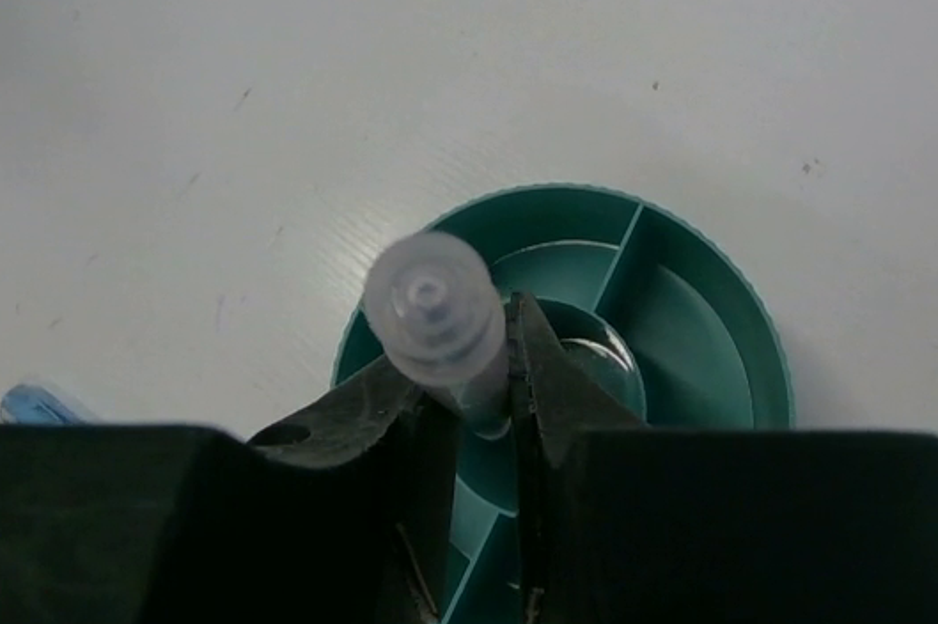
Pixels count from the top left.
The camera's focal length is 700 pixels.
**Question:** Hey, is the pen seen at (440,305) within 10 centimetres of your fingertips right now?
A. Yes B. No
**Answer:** A

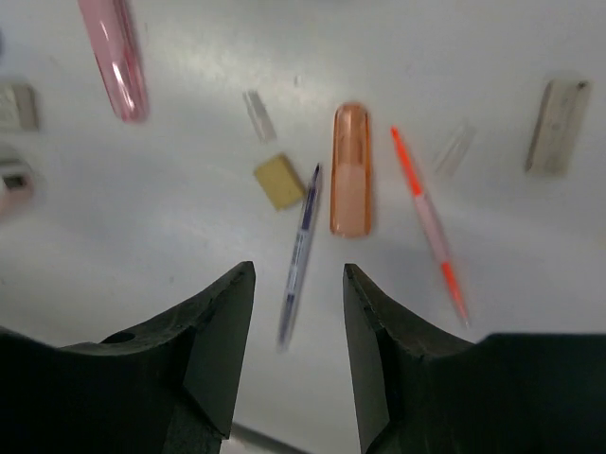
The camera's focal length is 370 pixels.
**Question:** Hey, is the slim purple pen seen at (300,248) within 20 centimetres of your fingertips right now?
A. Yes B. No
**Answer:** A

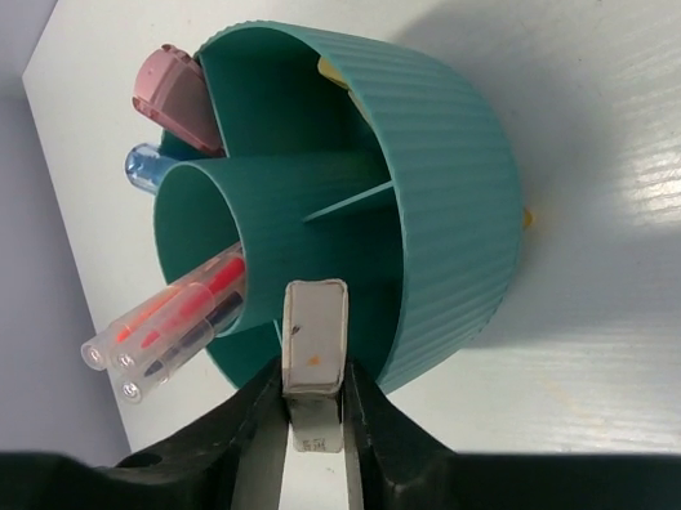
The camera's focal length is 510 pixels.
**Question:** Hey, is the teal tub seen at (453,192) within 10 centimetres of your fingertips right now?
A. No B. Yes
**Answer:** B

